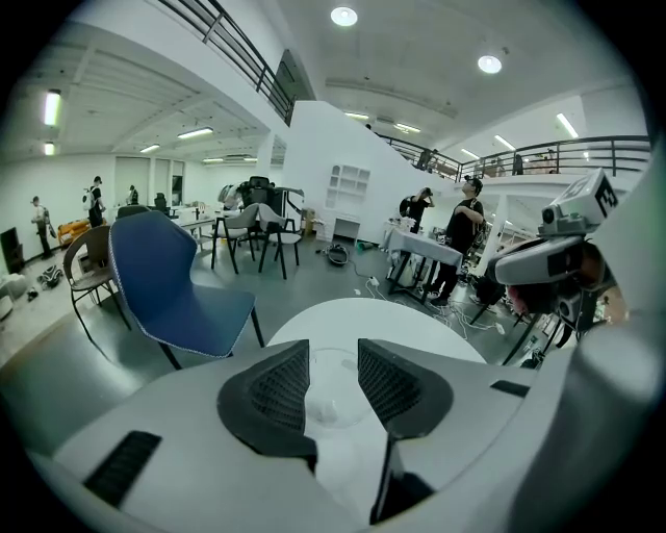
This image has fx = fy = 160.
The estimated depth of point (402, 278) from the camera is 2.80 m.
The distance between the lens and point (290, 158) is 3.92 m.
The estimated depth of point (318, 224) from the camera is 4.07 m.
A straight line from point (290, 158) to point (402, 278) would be 4.27 m long.
